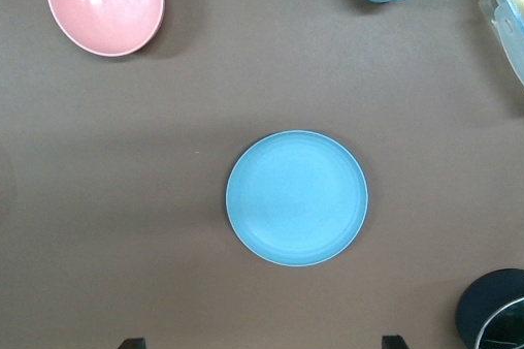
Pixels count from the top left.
**Question:** Do you know how wide the blue plate at (297, 190) is (cm)? Use a full sentence.
**Answer:** From the image, the width of the blue plate at (297, 190) is estimated at 19.8cm.

